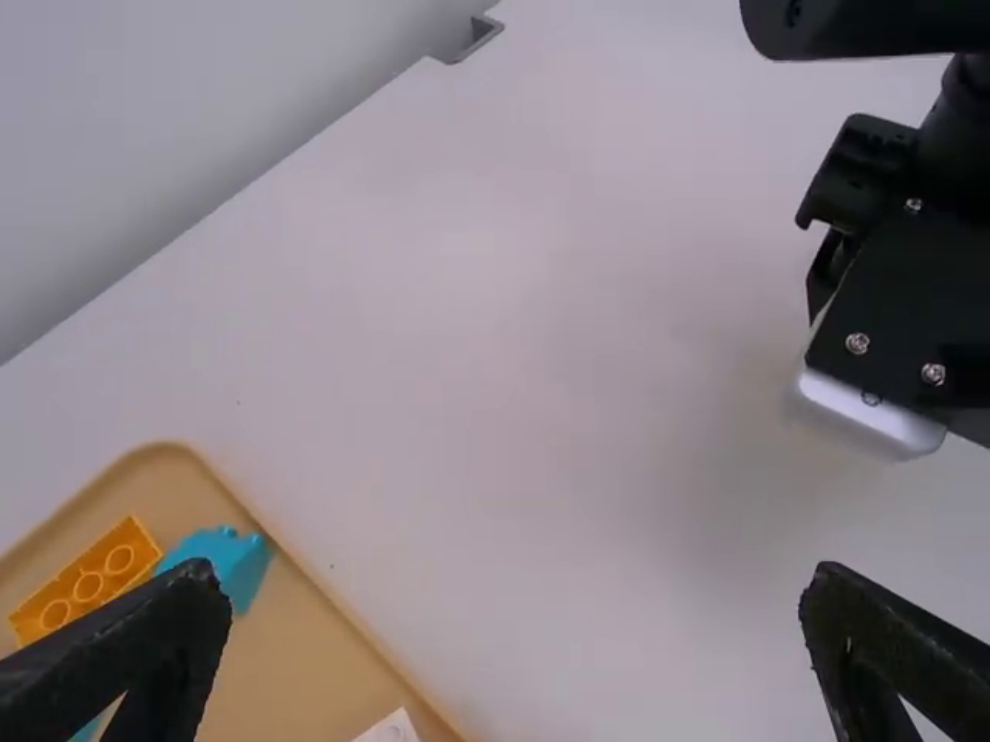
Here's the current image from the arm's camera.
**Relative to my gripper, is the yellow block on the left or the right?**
left

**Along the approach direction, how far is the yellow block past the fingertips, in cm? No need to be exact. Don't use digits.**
fourteen centimetres

